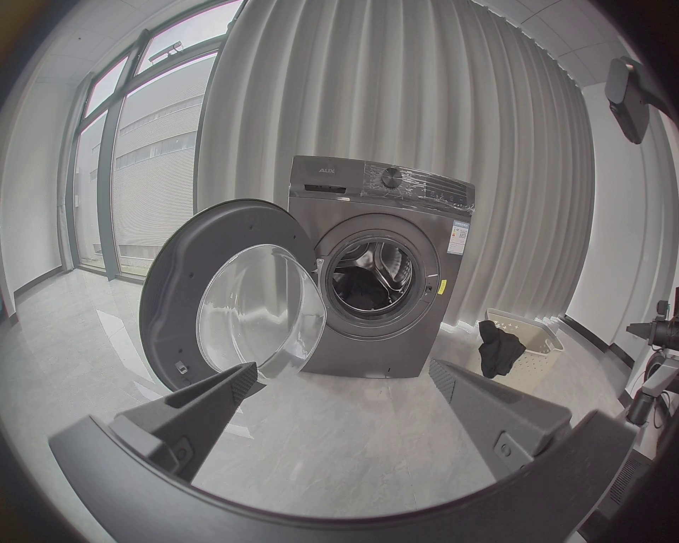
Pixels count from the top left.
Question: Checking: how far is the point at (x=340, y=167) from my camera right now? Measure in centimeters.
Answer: 47.6 centimetres

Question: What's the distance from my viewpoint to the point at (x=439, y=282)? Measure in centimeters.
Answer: 58.4 centimetres

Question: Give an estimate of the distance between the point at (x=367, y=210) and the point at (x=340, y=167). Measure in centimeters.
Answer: 14.5 centimetres

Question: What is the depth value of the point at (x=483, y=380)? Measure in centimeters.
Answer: 6.0 centimetres

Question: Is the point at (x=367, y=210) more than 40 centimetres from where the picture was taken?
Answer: Yes

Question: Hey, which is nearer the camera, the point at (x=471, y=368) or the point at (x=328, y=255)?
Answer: The point at (x=328, y=255)

